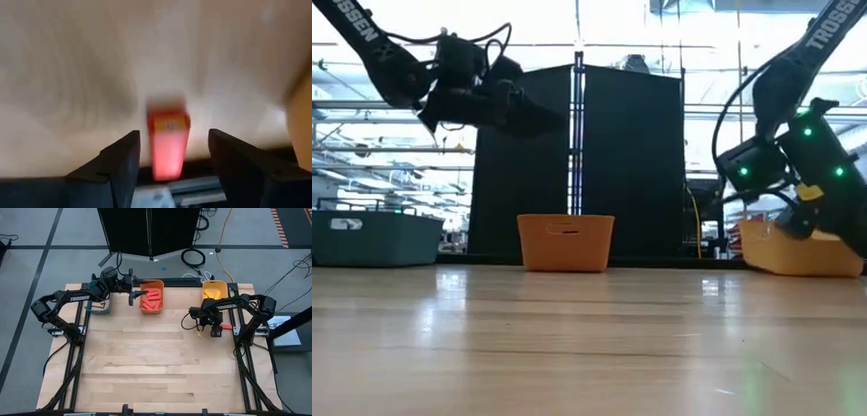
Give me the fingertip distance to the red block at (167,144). 0.3 in.
